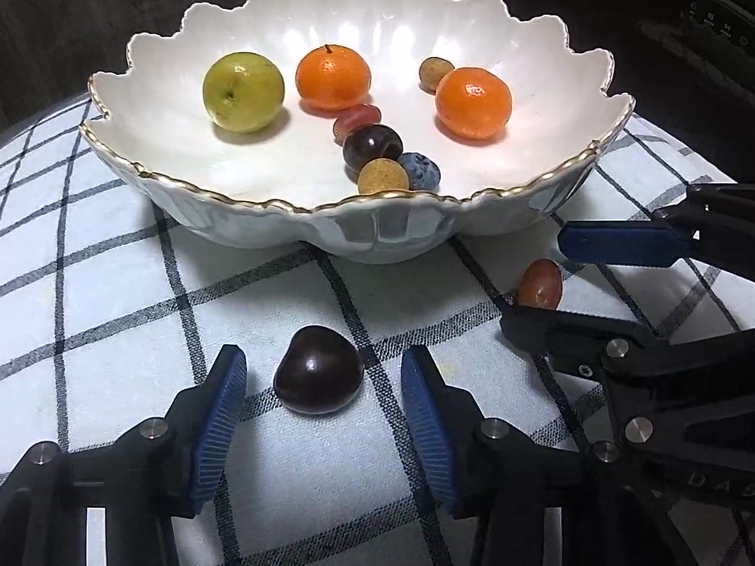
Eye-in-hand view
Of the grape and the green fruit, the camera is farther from the green fruit.
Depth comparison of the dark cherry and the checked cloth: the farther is the checked cloth.
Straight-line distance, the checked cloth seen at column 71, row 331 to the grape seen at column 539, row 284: twenty centimetres.
